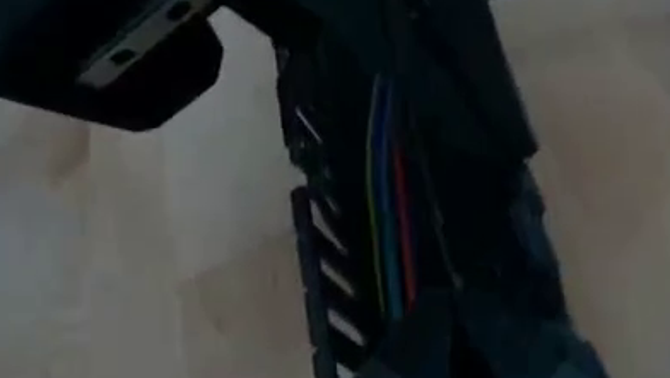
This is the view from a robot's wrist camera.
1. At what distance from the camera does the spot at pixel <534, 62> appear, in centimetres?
17.1 cm
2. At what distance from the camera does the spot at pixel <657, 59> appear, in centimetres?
15.2 cm
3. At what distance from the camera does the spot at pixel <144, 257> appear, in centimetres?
19.3 cm
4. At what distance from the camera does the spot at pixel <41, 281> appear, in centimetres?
20.7 cm
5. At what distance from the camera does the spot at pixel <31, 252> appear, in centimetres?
21.7 cm
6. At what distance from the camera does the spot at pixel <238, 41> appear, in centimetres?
24.2 cm
